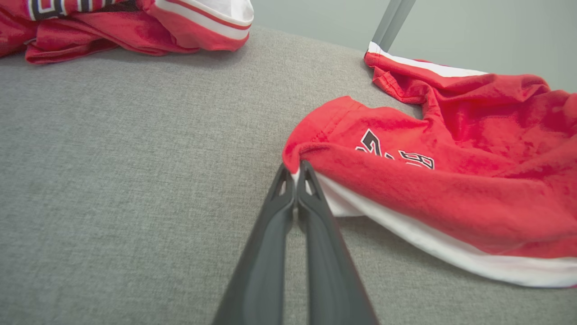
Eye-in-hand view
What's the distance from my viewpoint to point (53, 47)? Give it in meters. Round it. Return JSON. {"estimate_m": 0.17}
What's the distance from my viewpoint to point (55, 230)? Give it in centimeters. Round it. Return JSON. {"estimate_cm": 11}
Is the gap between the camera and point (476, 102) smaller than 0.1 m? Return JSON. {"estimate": false}
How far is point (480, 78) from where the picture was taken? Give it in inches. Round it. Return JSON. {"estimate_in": 9}
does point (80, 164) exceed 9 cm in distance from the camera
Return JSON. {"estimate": true}
